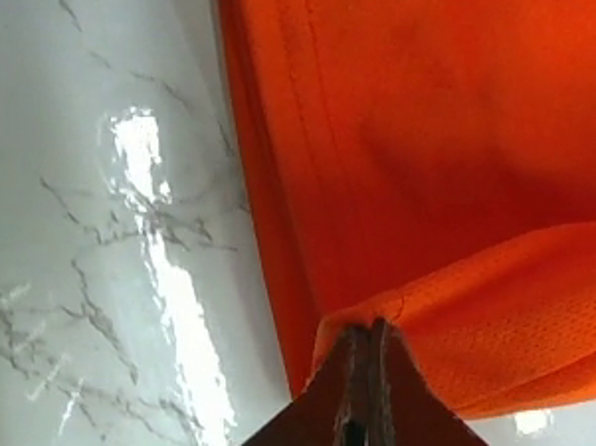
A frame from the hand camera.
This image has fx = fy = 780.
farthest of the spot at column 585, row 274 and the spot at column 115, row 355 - the spot at column 115, row 355
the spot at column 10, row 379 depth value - 21 cm
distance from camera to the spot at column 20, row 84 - 19 cm
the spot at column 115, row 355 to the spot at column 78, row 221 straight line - 4 cm
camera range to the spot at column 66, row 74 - 19 cm
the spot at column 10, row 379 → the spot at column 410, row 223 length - 11 cm
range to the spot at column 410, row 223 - 20 cm
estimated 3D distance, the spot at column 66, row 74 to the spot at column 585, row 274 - 13 cm
